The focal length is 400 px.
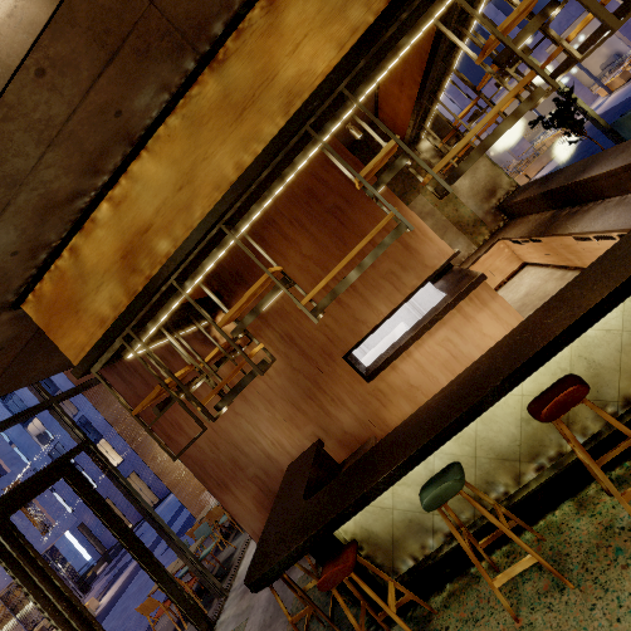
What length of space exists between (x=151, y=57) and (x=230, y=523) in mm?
9905

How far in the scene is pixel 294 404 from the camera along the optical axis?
6418mm

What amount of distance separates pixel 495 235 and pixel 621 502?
7.18 meters

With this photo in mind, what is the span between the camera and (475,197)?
30.4ft

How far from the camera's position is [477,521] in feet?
12.0

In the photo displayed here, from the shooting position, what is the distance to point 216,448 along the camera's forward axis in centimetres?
673

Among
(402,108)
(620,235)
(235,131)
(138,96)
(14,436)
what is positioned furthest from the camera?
(14,436)

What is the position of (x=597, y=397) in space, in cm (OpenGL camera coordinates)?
(220, -63, -339)

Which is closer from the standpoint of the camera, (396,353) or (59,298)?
(59,298)

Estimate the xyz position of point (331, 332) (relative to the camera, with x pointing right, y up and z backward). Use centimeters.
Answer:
(22, -24, -615)

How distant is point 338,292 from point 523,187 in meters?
6.72

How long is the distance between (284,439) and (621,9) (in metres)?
6.15

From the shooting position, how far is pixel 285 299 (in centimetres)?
616

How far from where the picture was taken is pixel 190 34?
2848 mm

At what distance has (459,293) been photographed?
18.9 feet

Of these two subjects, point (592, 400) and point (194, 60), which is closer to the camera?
point (194, 60)

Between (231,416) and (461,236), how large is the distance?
6528 millimetres

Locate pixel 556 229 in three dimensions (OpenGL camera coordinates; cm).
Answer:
(351, 128, -612)

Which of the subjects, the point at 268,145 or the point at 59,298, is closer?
the point at 268,145

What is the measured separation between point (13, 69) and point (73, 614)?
6.24 meters

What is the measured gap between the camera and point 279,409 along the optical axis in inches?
254

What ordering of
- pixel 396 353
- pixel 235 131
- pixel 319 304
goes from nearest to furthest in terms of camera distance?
pixel 235 131, pixel 319 304, pixel 396 353

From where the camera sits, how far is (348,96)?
3.15 metres
